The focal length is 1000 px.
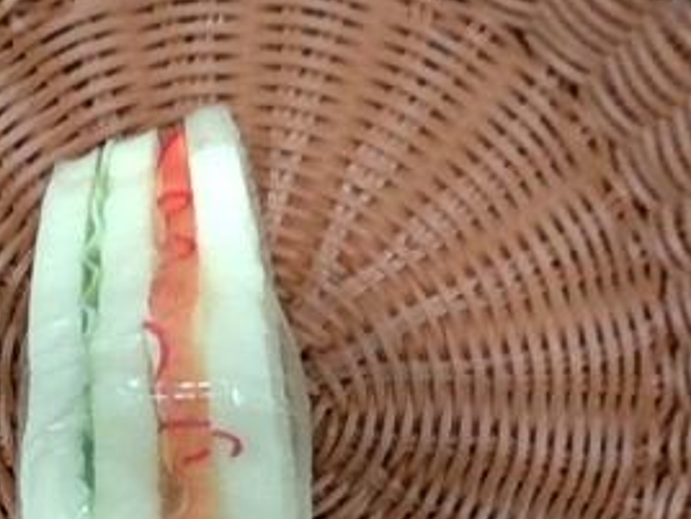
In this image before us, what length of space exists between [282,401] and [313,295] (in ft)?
0.211

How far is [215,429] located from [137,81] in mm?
105

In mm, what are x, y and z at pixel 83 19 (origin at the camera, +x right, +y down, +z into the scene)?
(-64, -58, 250)

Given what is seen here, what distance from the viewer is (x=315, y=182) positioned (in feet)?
0.820

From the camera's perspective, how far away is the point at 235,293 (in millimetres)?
198

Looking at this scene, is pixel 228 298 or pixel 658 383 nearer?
pixel 228 298

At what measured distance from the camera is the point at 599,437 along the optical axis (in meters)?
0.258

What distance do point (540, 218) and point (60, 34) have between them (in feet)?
0.412

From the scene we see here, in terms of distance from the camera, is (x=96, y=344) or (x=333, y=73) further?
(x=333, y=73)

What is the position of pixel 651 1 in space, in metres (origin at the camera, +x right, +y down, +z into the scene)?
(0.063, -0.052, 0.223)

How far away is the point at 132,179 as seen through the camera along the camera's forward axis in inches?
8.72

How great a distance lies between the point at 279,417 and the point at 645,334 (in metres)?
0.114

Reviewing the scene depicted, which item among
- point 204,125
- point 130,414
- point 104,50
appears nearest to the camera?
point 130,414

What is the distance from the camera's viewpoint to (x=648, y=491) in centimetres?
26.1

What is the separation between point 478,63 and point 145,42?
0.081m

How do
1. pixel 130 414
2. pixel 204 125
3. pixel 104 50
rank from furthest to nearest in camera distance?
pixel 104 50, pixel 204 125, pixel 130 414

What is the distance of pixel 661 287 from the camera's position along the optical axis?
26.1 centimetres

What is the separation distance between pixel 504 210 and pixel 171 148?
0.082m

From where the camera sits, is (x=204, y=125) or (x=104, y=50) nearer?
(x=204, y=125)

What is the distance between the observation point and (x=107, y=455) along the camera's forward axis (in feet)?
0.587

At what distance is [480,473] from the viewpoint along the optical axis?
257 mm

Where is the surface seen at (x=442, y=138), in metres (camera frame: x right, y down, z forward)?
(0.023, -0.028, 0.251)

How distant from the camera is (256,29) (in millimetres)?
251
